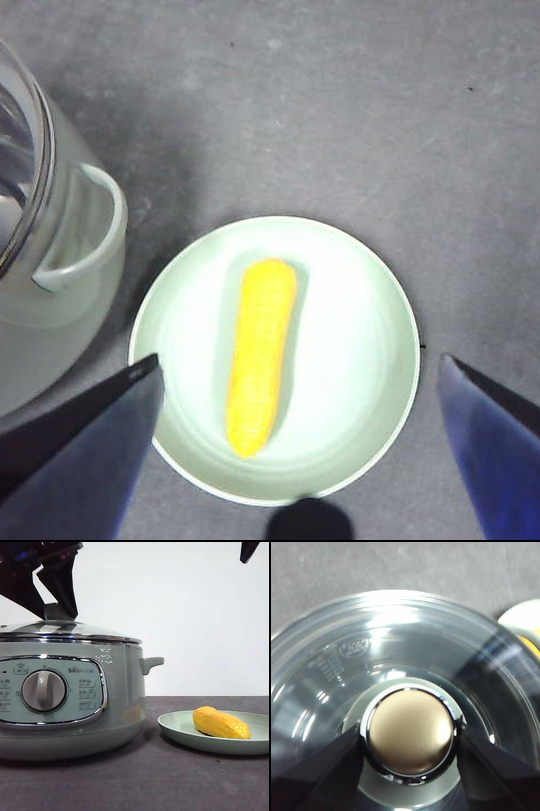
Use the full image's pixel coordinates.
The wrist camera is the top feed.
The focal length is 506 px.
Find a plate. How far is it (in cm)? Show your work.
Location: (370, 338)
Endpoints: (236, 222), (319, 496)
Size in pixels = √((319 - 236)² + (496 - 222)²) = 286 px
Actual size ≈ 20.3 cm
Depth = focal length · actual size / size in pixels = 506 · 20.3 / 286 = 35.9 cm
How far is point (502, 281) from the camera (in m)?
0.400
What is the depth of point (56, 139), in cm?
28.7
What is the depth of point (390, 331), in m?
0.374
